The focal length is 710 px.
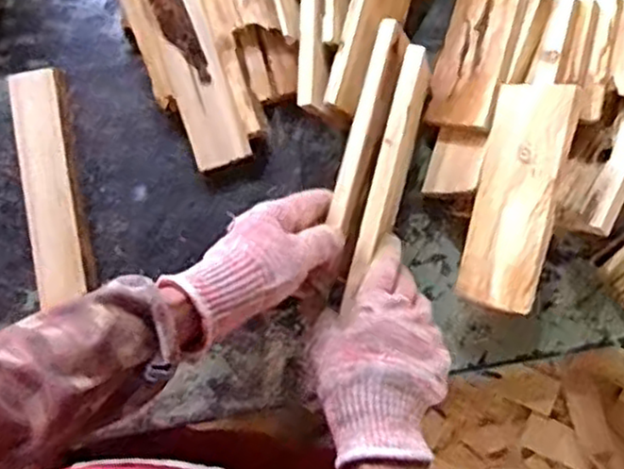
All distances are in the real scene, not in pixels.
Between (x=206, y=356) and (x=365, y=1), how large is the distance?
0.330 m

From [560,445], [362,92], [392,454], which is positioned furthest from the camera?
[560,445]

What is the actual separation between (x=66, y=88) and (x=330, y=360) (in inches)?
13.63

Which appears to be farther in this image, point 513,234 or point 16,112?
point 16,112

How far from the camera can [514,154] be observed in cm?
57.0

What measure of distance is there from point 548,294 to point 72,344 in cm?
39.7

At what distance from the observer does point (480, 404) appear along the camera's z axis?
1320 millimetres

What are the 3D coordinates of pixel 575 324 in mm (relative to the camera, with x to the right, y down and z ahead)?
(228, 77, 614)

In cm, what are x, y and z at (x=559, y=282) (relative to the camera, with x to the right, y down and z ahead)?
(21.8, 4.2, 62.2)

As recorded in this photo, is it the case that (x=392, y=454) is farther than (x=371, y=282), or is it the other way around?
(x=371, y=282)

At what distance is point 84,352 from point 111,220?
0.218 m

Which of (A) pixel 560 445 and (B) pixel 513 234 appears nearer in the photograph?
(B) pixel 513 234

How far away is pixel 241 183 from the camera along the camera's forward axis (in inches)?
24.99

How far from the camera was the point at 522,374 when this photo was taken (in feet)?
4.329

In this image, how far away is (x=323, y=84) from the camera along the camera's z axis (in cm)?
59.1

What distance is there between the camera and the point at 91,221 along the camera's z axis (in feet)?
2.063

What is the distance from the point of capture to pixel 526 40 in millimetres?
607

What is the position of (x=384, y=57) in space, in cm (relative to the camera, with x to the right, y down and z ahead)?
(6.1, -15.0, 58.8)

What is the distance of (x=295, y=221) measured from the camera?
1.772 feet

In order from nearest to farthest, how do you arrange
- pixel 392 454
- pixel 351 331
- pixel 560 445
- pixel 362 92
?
pixel 392 454 → pixel 351 331 → pixel 362 92 → pixel 560 445

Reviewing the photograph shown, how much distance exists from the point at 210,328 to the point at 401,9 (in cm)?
35.2

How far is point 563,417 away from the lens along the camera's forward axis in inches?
52.32

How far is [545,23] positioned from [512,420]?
90.5 centimetres
